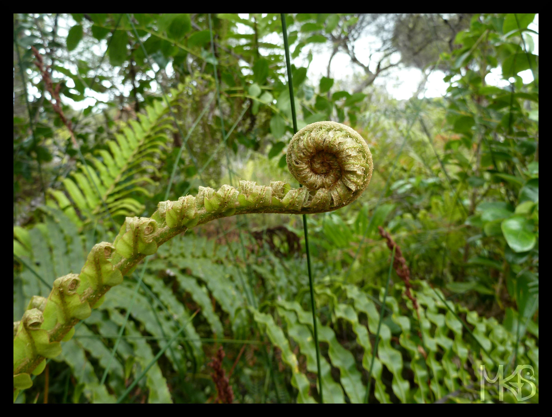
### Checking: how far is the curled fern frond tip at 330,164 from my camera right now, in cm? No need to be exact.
15 cm.

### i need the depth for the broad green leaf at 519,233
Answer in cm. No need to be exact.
41 cm.

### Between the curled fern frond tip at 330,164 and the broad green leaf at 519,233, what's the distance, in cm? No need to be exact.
35 cm.

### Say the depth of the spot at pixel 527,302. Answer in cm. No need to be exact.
45 cm.

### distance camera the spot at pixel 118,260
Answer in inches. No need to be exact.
6 in.

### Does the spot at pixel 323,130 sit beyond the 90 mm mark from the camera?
Yes.

